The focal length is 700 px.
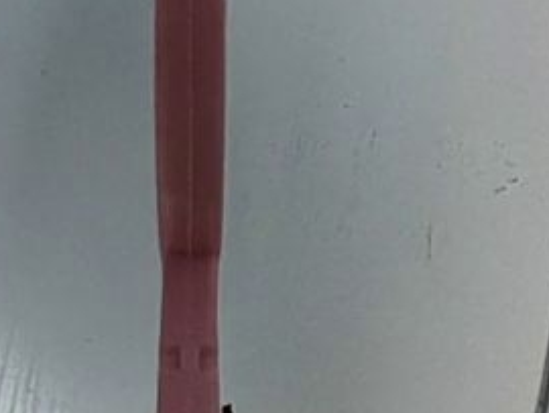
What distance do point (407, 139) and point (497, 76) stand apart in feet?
0.235

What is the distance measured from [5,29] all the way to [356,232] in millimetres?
196

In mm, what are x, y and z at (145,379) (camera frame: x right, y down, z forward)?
(-58, 80, 313)

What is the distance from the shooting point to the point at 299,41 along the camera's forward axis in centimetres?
34.2

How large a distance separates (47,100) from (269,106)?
4.16 inches

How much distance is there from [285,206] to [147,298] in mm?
79

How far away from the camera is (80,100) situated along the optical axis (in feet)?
1.009

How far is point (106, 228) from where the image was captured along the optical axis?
0.310m

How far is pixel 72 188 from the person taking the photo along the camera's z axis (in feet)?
1.002

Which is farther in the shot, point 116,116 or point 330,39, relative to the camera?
point 330,39

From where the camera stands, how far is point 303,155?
341mm

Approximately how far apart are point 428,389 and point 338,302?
0.072 metres

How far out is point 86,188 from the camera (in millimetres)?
307

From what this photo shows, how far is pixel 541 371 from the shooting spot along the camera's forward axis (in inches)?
15.09

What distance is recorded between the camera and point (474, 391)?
36.8 cm

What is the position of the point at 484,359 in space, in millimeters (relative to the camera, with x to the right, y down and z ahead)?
(116, 85, 370)

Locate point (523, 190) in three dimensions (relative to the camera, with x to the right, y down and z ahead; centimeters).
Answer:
(14.2, -0.6, 38.2)

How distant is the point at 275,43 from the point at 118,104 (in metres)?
0.084

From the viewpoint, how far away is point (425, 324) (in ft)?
1.179
